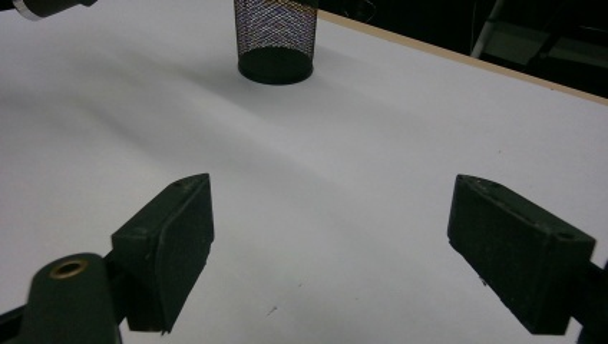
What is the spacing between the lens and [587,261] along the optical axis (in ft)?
0.200

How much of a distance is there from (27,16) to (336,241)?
26.9cm

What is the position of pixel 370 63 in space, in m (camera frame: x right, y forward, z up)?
(0.081, 0.372, 0.129)

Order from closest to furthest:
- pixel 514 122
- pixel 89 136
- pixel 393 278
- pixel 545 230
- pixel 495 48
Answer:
pixel 545 230 < pixel 393 278 < pixel 89 136 < pixel 514 122 < pixel 495 48

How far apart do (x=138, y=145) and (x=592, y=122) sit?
0.419m

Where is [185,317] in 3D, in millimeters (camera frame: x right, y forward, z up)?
(-57, 150, -71)

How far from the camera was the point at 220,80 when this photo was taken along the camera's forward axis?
12.50 inches

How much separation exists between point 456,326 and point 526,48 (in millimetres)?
1623

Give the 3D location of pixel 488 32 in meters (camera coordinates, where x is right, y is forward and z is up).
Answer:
(0.833, 1.392, 0.628)

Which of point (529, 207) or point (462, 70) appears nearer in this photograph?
point (529, 207)

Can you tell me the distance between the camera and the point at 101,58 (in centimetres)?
33.3

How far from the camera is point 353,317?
0.509 feet

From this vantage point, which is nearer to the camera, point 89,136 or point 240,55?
point 89,136

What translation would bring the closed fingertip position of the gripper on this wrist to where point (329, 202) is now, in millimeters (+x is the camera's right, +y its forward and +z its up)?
(8, 96, -14)

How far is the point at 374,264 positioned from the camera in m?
0.178

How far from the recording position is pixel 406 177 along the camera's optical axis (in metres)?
0.232

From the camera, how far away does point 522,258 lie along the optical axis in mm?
68

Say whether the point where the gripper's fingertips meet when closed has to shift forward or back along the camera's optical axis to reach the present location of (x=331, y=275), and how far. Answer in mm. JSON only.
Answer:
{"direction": "forward", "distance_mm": 59}

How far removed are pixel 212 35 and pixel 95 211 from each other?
0.291 metres

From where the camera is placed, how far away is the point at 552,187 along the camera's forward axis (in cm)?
23.5

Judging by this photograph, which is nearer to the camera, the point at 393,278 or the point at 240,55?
the point at 393,278

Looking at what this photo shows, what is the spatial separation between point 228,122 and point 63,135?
12.5 centimetres

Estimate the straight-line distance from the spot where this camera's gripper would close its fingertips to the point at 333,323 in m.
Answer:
0.079

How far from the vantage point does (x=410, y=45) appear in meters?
0.480

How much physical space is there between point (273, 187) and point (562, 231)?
6.68 inches

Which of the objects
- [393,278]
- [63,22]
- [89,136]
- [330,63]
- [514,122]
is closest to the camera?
[393,278]

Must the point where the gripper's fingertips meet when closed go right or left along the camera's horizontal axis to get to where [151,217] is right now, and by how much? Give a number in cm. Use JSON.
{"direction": "left", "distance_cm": 4.1}
